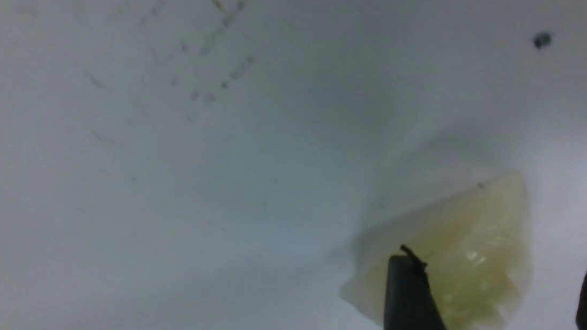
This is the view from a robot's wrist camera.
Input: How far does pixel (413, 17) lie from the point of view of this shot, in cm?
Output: Close to 11.7 centimeters.
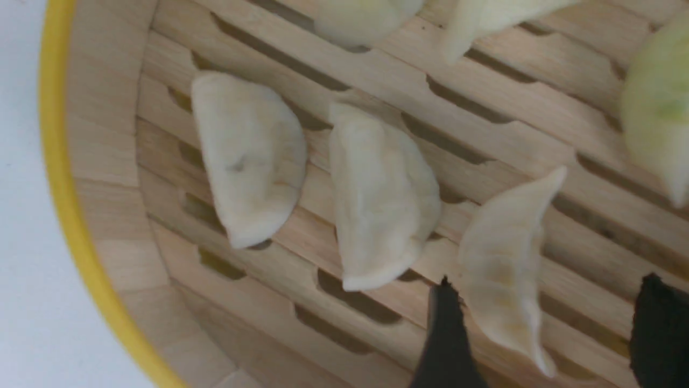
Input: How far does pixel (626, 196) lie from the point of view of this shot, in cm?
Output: Close to 14.6 centimeters.
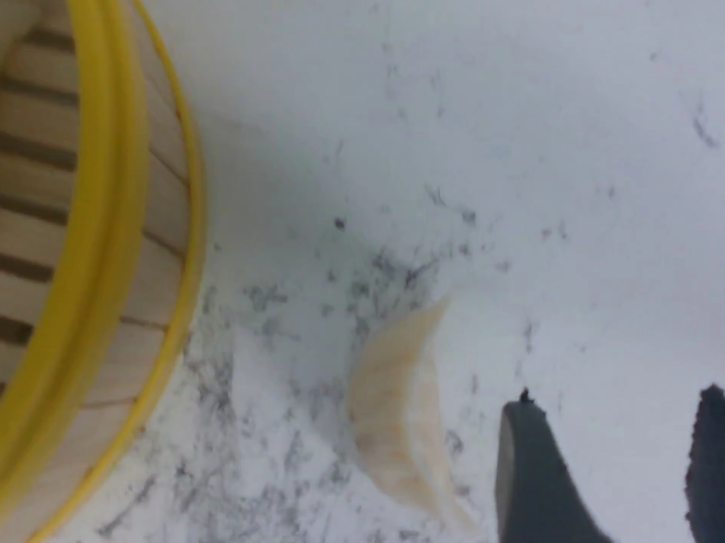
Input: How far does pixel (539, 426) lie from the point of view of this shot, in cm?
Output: Close to 10.2 centimeters.
